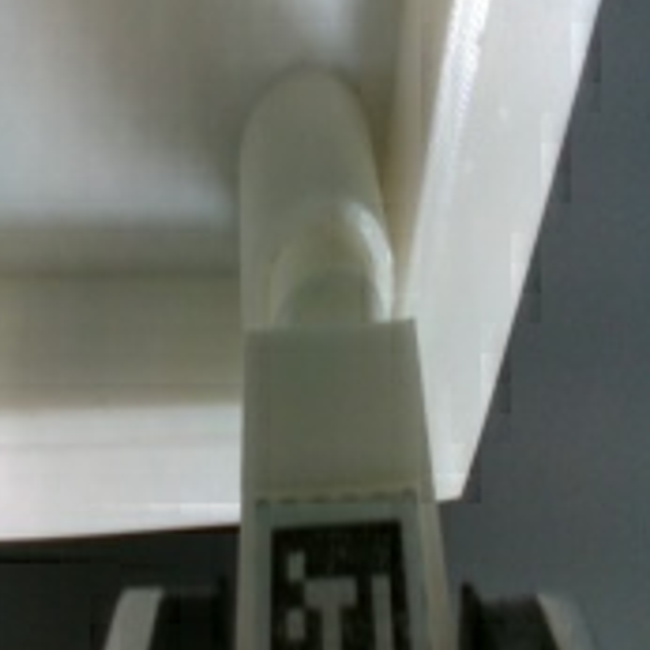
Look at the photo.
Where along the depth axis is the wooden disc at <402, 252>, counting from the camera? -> I'd need a view that shows the wooden disc, and this one doesn't.
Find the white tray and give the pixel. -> <107, 129>
